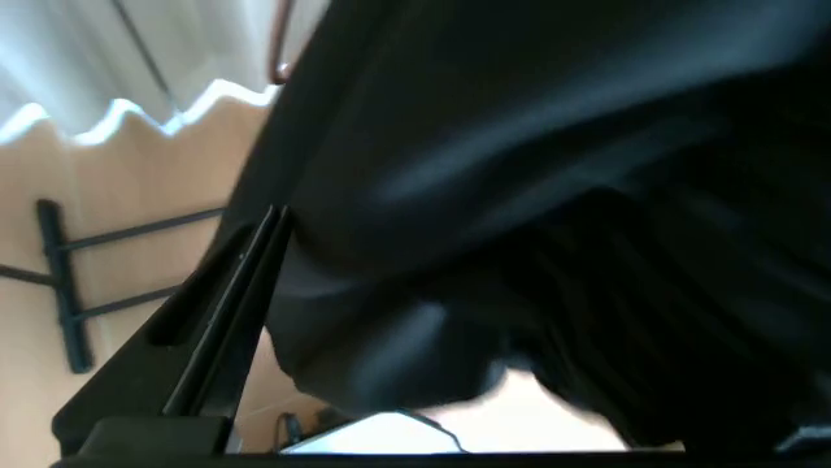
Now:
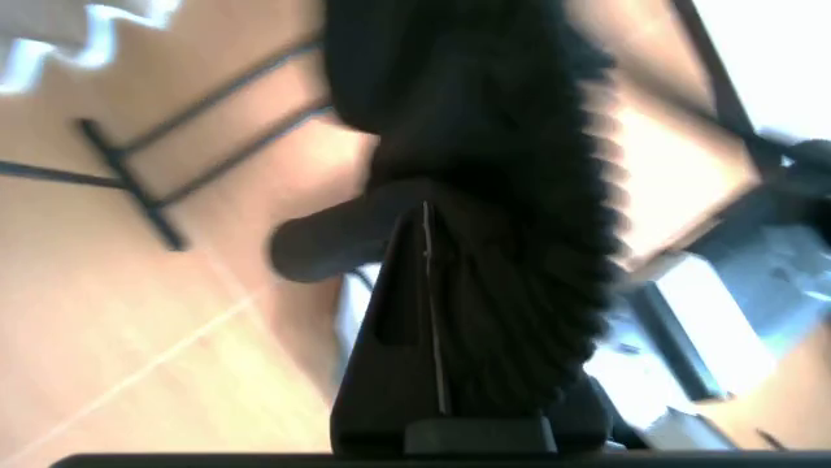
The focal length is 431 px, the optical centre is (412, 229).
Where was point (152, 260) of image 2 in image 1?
[39, 376]
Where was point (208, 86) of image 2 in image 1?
[195, 204]
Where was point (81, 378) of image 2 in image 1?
out of view
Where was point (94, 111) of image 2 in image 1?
[64, 193]
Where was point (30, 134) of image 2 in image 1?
out of view
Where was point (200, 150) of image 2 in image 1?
[158, 264]
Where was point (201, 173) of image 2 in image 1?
[148, 289]
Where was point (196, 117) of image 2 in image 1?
[169, 230]
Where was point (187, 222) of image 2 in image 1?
[105, 340]
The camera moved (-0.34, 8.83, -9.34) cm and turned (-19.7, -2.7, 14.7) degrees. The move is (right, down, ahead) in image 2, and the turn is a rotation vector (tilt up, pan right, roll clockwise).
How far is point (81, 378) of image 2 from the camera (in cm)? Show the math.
Match in image 1: out of view, so can't triangulate
Depth ≈ 108.4 cm
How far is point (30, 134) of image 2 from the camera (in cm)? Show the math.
Match in image 1: out of view, so can't triangulate
Depth ≈ 107.1 cm
